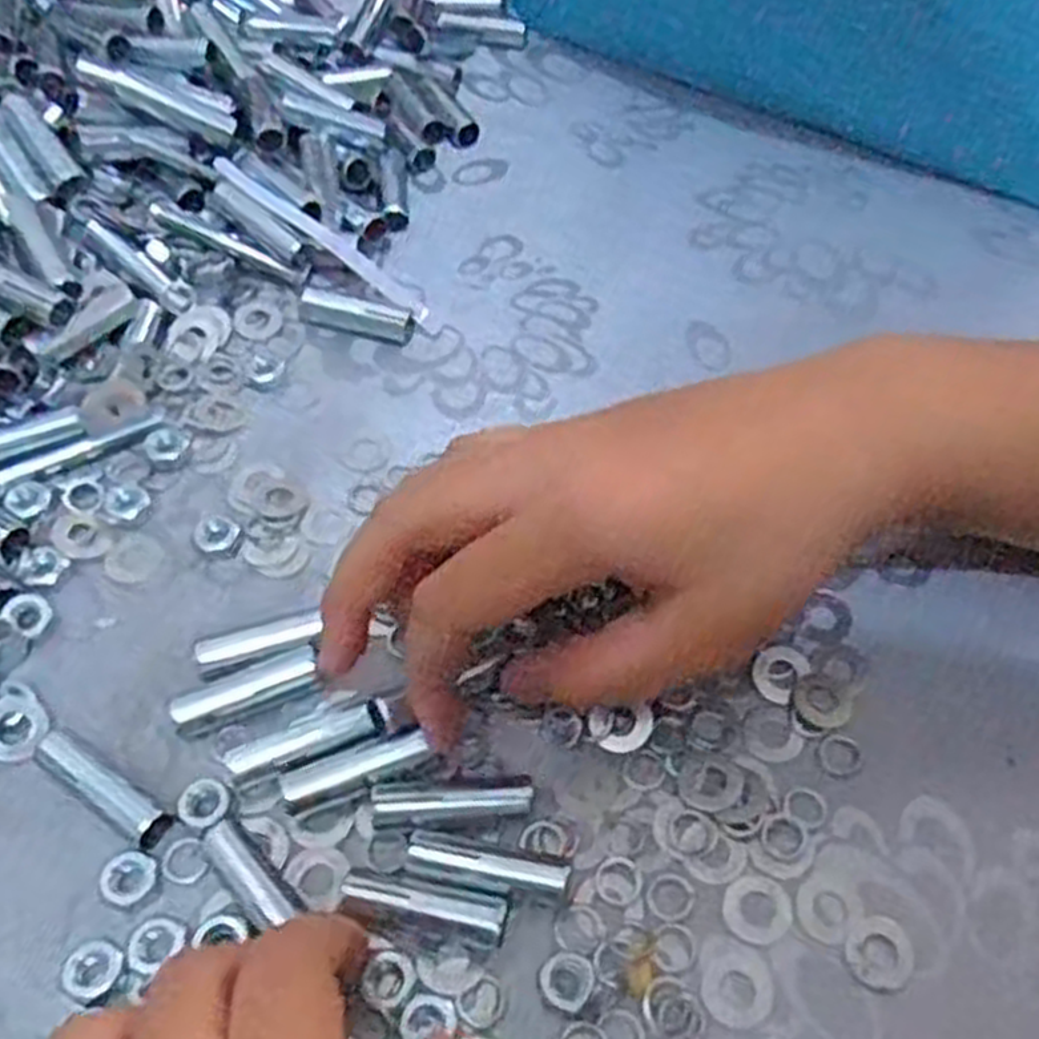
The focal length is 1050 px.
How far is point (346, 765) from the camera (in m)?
0.263
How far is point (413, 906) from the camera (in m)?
0.243
